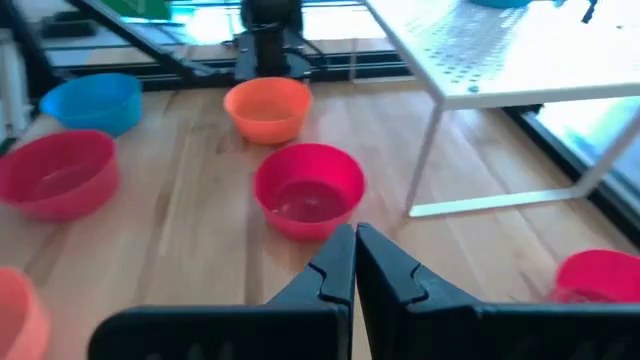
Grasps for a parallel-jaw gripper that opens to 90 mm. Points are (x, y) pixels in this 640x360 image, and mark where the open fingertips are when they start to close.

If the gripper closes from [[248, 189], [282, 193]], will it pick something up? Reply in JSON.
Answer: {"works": true}

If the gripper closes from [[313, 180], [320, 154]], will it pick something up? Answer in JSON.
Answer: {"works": true}

